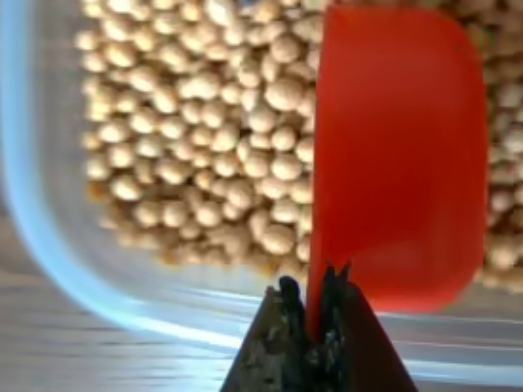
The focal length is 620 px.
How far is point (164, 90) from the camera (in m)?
0.147
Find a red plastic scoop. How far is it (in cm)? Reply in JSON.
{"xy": [400, 168], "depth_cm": 10.7}
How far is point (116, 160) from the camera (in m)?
0.146
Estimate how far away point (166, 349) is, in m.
0.216
